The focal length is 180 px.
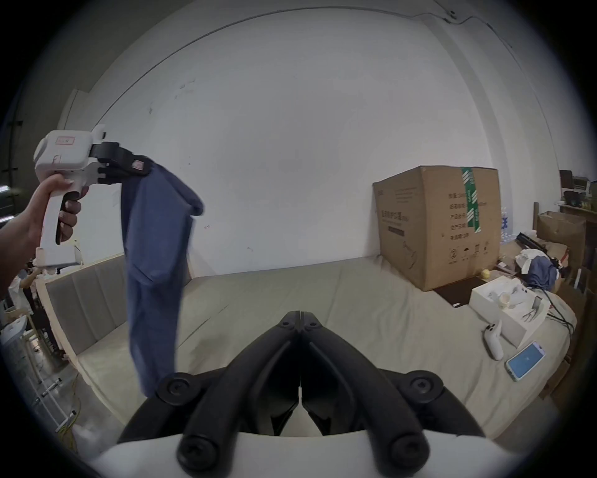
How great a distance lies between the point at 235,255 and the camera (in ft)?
4.240

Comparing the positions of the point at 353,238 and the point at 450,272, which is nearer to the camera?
the point at 450,272

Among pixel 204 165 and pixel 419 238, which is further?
pixel 204 165

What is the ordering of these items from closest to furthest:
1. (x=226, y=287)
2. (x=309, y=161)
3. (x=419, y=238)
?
(x=419, y=238), (x=226, y=287), (x=309, y=161)

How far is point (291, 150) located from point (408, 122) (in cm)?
93.6

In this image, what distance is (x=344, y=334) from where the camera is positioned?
0.477 metres

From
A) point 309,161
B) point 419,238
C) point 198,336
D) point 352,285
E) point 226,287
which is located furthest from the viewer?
point 309,161

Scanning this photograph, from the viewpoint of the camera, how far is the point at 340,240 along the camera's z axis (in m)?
1.204

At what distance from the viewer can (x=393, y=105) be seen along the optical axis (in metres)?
0.966

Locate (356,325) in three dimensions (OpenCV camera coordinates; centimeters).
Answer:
(18.7, 27.7, 50.7)

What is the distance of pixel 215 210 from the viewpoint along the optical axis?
1.246 m

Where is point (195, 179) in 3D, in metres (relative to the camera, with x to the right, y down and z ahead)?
(-0.827, -0.482, 1.213)

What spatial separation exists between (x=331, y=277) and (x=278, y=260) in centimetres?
46.4

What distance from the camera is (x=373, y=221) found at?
3.806ft

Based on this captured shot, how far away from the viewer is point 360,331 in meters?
0.473

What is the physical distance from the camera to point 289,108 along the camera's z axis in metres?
1.063

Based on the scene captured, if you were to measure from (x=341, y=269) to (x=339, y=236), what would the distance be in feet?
0.865

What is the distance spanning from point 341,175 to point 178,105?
164.7 centimetres

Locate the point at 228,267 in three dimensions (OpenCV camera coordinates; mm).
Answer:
(-552, 225, 1316)

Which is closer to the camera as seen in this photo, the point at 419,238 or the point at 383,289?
the point at 419,238

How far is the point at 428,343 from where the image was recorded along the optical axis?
338 mm

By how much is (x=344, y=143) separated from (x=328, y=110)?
0.285 metres

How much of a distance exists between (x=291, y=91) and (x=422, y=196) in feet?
3.888
